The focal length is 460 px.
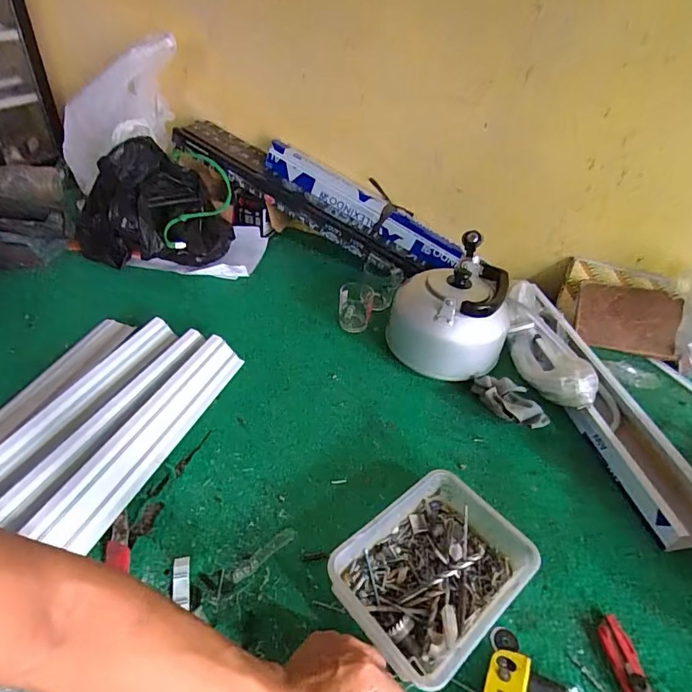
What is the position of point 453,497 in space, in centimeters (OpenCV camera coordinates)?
(15.0, 21.2, 64.0)

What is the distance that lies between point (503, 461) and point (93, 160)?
1.17 meters

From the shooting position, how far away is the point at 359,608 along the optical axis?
0.50 metres

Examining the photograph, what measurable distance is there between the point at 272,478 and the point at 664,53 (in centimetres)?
96.6

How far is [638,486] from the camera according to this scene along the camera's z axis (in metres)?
0.68

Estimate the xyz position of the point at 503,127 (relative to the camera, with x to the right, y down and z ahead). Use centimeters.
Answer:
(32.9, -45.4, 95.1)

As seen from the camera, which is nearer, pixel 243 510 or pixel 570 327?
pixel 243 510

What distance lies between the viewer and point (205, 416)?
731mm

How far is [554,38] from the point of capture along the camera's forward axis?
31.71 inches

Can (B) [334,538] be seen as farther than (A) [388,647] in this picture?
Yes

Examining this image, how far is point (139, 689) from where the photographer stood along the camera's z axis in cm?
32.5

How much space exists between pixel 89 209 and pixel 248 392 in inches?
21.83

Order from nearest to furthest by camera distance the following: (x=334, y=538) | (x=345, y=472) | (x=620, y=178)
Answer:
(x=334, y=538) → (x=345, y=472) → (x=620, y=178)

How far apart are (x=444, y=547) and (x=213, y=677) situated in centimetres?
31.6

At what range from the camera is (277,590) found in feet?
1.78

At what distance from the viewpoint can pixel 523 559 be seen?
56.4cm

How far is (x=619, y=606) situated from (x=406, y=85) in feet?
2.90

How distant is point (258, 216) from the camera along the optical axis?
107.3 cm

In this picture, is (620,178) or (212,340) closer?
(212,340)

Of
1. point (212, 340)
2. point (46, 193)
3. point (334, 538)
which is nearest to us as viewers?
point (334, 538)

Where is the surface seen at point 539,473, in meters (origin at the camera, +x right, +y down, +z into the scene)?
(0.299, 0.198, 0.706)

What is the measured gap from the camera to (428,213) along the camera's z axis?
130.1 cm

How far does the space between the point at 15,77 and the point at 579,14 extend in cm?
123.0
